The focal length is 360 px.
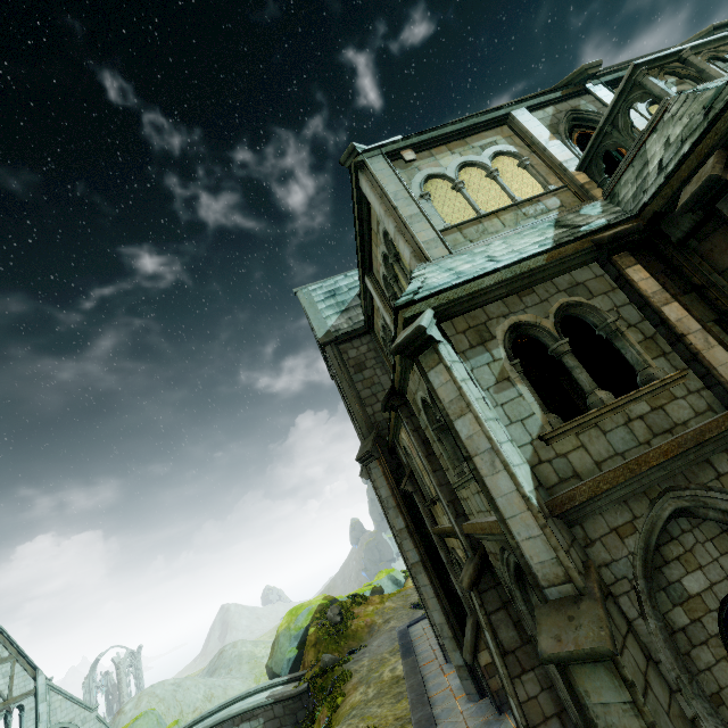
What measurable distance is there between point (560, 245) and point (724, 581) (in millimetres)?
5386

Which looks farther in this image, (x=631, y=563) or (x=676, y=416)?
(x=676, y=416)

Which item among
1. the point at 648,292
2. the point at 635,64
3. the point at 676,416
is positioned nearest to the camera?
the point at 676,416

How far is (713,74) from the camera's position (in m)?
6.78

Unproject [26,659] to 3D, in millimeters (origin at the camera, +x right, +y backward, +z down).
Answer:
(-22701, -24500, 19868)

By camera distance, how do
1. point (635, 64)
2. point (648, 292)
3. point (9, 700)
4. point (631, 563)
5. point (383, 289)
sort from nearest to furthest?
point (631, 563)
point (648, 292)
point (635, 64)
point (383, 289)
point (9, 700)

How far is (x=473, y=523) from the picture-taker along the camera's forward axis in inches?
264

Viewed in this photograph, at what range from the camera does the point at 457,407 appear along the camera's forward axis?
17.8 ft

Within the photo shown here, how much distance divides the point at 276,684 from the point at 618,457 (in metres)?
28.1

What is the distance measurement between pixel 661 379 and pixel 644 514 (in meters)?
2.08

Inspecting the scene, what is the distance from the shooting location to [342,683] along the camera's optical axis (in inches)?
746

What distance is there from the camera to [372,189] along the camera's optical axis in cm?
932

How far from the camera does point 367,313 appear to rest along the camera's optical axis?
1594 cm

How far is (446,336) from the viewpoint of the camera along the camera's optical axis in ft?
19.8

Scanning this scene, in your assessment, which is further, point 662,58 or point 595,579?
point 662,58

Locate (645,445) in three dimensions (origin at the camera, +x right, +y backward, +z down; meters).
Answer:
(4.08, -5.28, 1.18)

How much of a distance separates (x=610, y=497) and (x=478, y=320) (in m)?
3.20

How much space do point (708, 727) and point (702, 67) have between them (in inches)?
409

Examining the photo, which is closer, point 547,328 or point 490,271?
point 547,328

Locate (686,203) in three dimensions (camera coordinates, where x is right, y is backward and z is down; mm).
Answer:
(4928, -5562, -2460)

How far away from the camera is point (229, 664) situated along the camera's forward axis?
60.4 metres

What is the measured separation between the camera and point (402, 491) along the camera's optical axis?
565 inches

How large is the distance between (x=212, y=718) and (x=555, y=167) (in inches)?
1311
